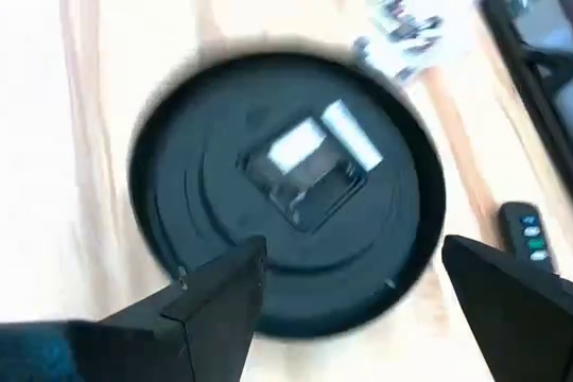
From the tips of the fingers, how far forward along the approach axis is the remote? Roughly is fine. Something like 17 cm.
The remote, left of the hand or right of it? For the remote, it's right.
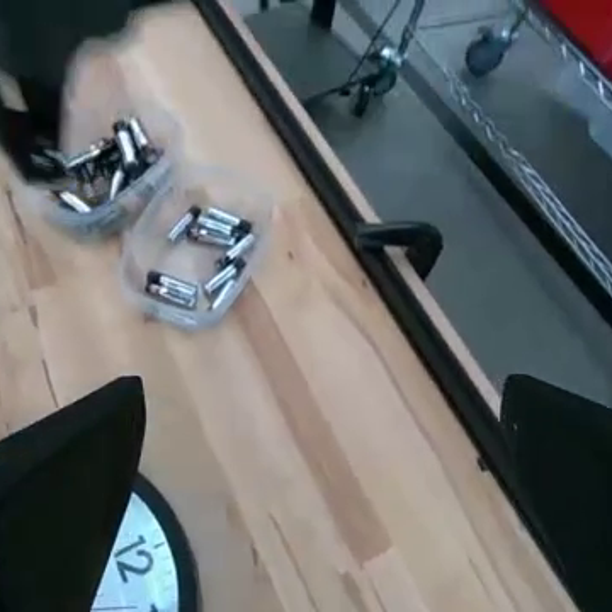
From the tips of the fingers, how far forward along the approach axis is the clock? Roughly is fine. Something like 15 cm.
The clock, left of the hand or right of it? For the clock, it's left.
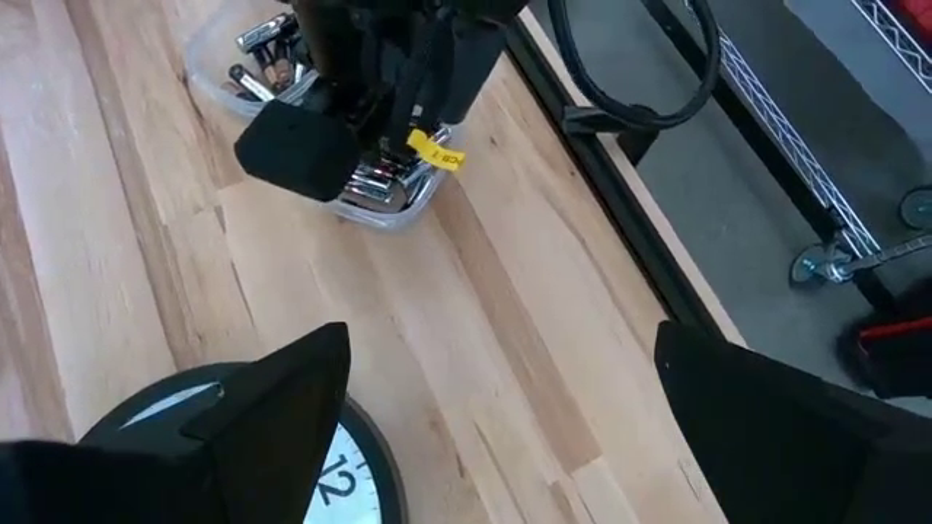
From the tips of the fingers, how far forward along the approach axis is the clock @ (x=357, y=497)? Roughly is fine. Something like 10 cm.
The clock @ (x=357, y=497), left of the hand or right of it? For the clock @ (x=357, y=497), it's left.
